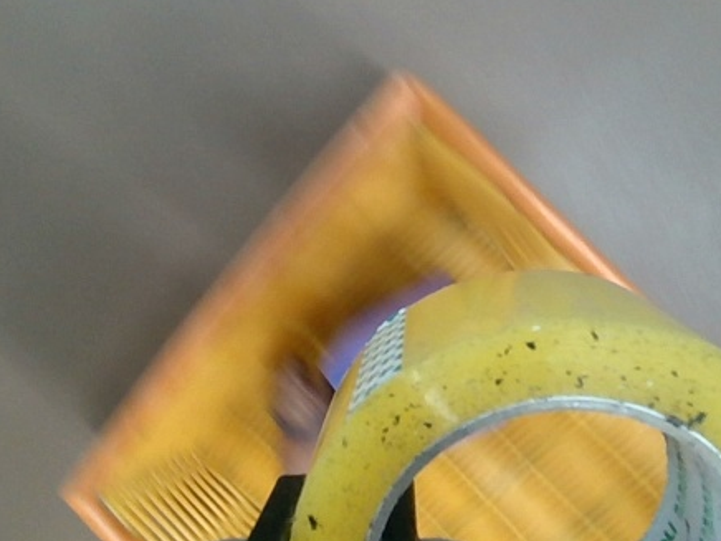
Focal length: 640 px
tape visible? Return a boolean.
True

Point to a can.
I can't spot any can.

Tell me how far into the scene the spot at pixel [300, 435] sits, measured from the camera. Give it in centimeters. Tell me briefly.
Approximately 30.2 cm.

